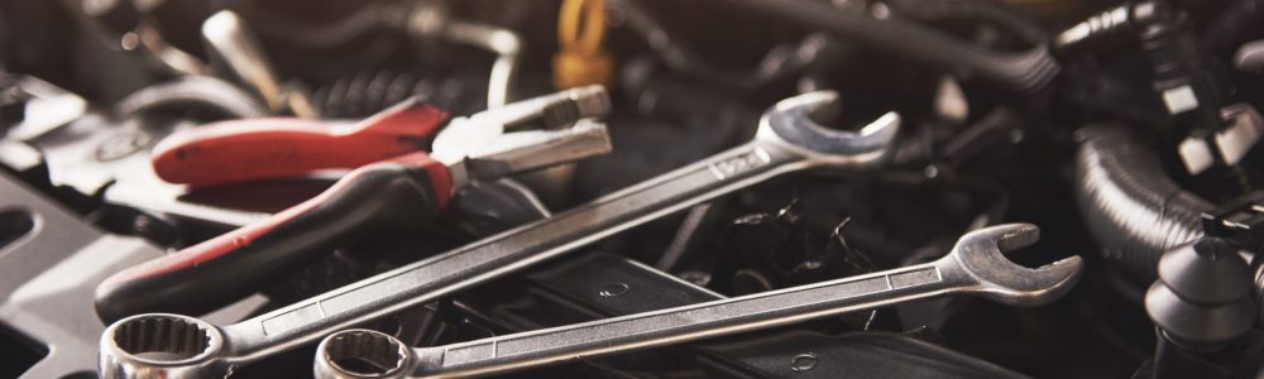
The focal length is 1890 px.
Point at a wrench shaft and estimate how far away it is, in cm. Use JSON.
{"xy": [507, 248], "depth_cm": 49.1}
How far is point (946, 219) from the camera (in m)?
0.58
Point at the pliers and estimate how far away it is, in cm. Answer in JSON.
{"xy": [354, 196], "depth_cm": 48.8}
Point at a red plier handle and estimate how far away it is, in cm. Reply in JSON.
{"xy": [292, 144], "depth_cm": 52.7}
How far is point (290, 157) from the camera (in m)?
0.53
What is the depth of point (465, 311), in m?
0.49
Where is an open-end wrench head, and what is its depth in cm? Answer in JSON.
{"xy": [824, 138], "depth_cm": 53.1}
